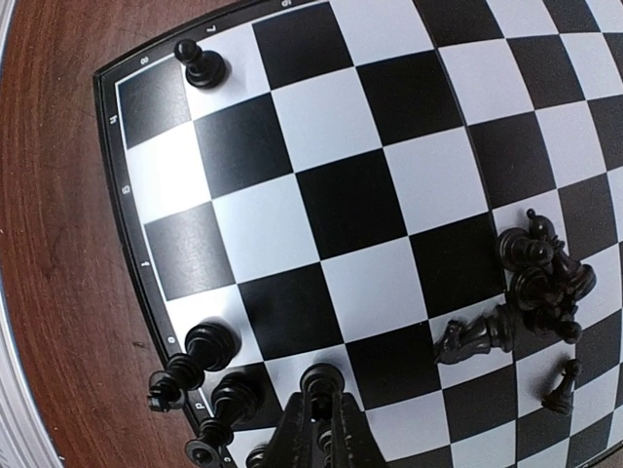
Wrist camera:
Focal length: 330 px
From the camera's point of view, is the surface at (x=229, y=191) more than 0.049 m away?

Yep

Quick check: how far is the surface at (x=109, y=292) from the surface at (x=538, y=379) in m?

0.203

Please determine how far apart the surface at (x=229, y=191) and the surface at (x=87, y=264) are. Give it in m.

0.094

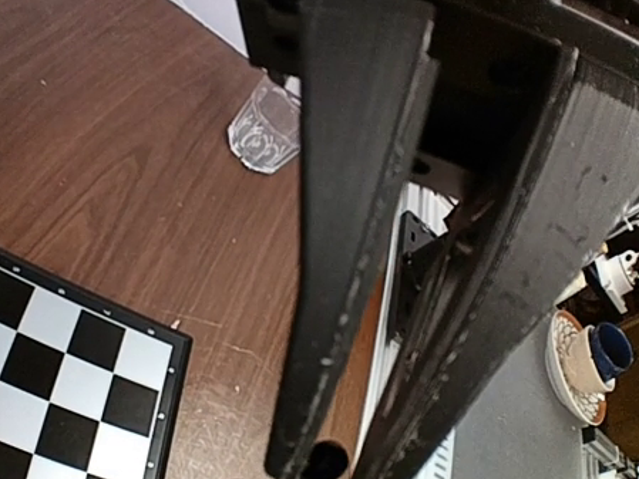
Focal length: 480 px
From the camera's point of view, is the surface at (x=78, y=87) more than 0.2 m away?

Yep

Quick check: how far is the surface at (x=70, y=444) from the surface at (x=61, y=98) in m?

0.275

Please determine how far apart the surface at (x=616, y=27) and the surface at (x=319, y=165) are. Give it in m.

0.059

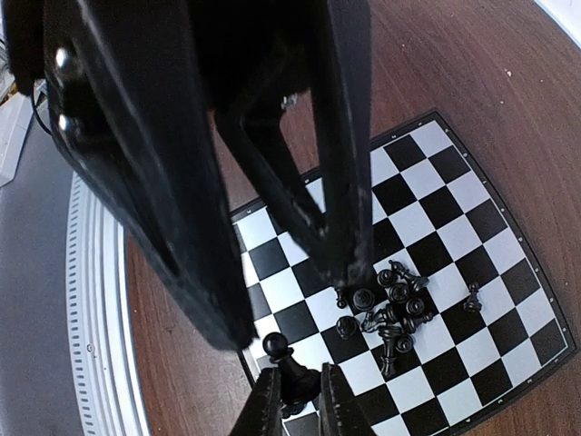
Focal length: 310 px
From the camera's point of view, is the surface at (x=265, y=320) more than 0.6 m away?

Nope

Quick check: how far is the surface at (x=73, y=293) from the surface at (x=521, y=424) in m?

0.547

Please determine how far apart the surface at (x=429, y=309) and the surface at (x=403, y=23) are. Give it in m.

0.367

